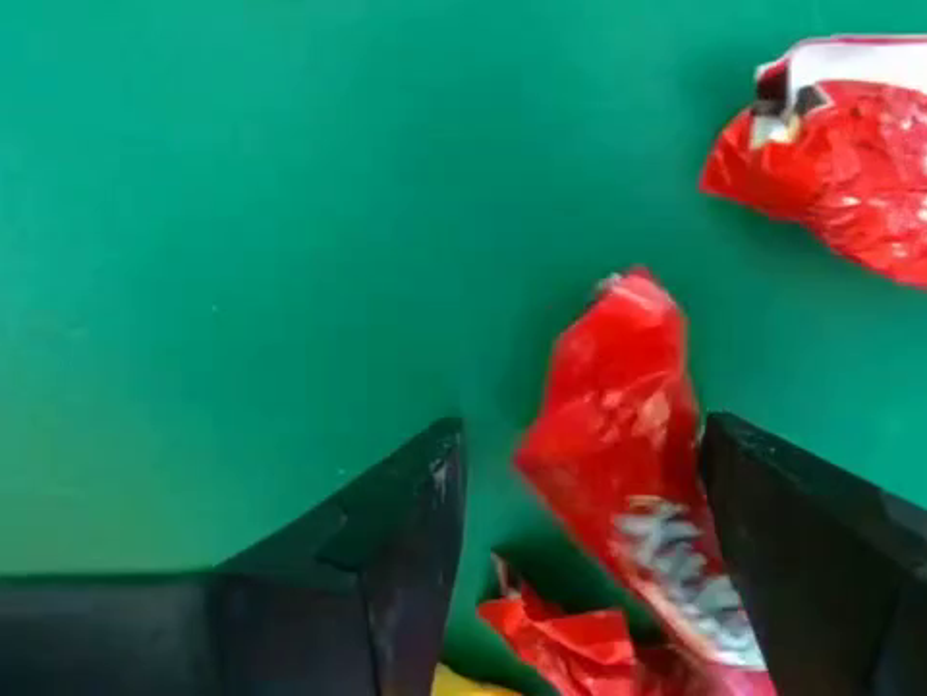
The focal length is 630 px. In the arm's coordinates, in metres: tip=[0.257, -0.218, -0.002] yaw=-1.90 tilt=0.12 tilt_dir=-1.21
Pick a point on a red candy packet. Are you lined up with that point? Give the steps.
Red candy packet: at (634, 464)
Going straight down, the gripper lands at: (580, 451)
Gap right in the image ≈ 0.005 m
Gap up in the image ≈ 0.003 m
Image right, in the arm's axes = (cos(yaw), sin(yaw)) = (cos(-1.90), sin(-1.90)) = (-0.323, -0.946)
Image up, in the arm's axes = (-sin(yaw), cos(yaw)) = (0.946, -0.323)
Move = gap right * image right + gap up * image up = 0.005 * (-0.323, -0.946) + 0.003 * (0.946, -0.323) = (0.001, -0.006) m
New position = tip + move = (0.257, -0.218) + (0.001, -0.006) = (0.258, -0.224) m
Length of the move = sqrt(0.001^2 + (-0.006)^2) = 0.006 m
Lined up (within 0.02 m)? 0.006 < 0.02, so yes
